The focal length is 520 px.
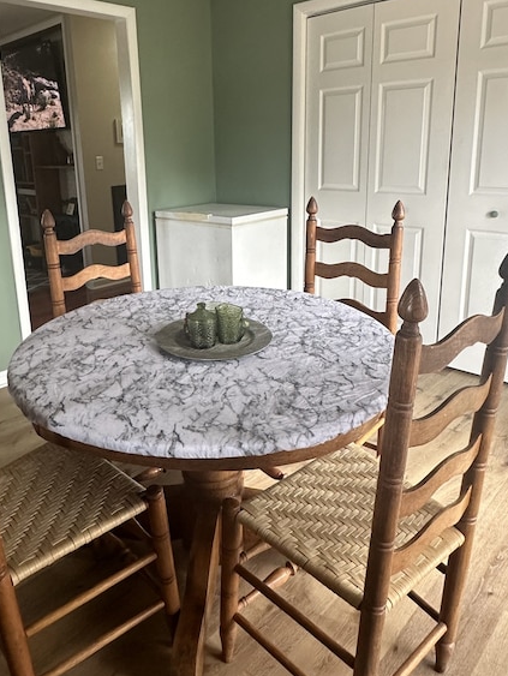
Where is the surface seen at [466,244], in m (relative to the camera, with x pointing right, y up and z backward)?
(1.08, 0.49, -2.71)

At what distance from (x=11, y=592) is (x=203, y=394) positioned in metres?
0.53

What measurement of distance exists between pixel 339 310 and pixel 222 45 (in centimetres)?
251

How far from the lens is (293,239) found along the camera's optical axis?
10.9ft

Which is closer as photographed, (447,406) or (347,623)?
(447,406)

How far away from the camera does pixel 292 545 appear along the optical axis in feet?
3.77

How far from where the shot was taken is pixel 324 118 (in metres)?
2.98

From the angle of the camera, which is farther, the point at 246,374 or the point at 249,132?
the point at 249,132

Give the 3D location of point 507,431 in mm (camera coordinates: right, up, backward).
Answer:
(1083, -385, -2408)

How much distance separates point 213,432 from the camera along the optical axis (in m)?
1.02

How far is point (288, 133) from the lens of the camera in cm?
314

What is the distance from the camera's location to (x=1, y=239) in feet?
8.49

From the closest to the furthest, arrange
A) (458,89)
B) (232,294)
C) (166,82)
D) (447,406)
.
1. (447,406)
2. (232,294)
3. (458,89)
4. (166,82)

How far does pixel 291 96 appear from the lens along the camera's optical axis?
10.0ft

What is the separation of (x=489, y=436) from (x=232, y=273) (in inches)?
81.2

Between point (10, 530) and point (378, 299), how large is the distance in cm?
247

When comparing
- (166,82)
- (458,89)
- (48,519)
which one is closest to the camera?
(48,519)

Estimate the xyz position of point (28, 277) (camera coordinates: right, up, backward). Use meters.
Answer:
(-2.24, 0.60, -5.01)

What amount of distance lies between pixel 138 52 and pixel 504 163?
2.12 meters

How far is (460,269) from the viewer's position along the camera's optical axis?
2.77 m

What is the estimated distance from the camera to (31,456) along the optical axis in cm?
143

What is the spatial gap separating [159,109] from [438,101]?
1.65m
